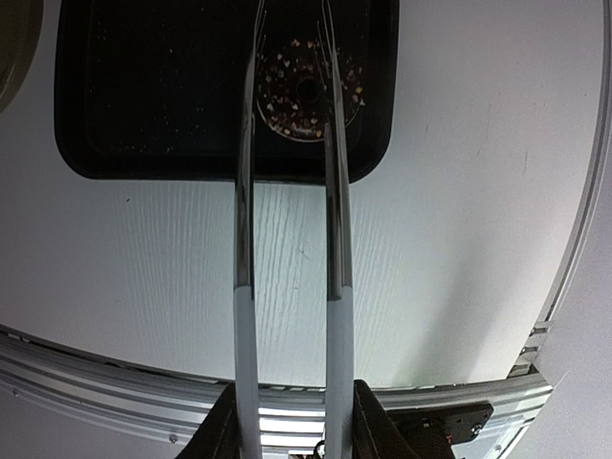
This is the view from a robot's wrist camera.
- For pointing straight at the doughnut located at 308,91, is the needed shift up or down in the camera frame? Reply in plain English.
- That's a move up.
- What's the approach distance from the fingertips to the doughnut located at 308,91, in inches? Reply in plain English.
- 5.6 inches more.
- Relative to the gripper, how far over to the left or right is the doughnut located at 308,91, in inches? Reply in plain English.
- 0.3 inches to the right, roughly.
